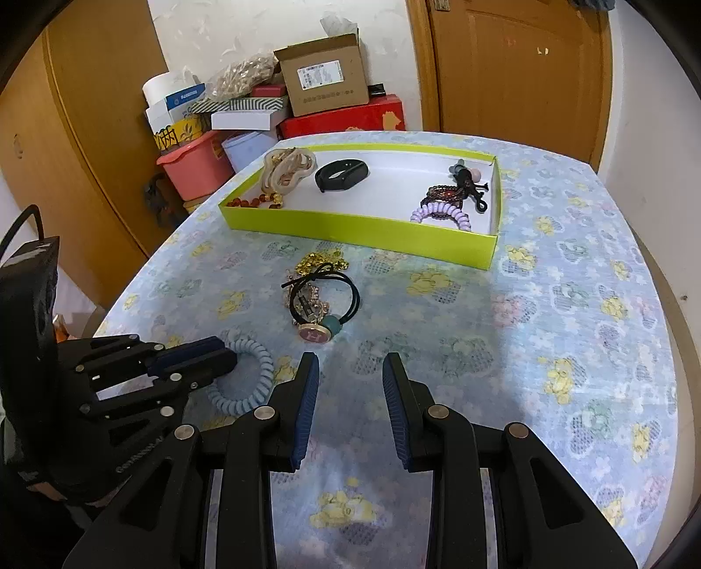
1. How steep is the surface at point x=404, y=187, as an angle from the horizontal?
0°.
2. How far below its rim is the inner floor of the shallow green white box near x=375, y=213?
3 centimetres.
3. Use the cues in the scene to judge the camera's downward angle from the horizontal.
48°.
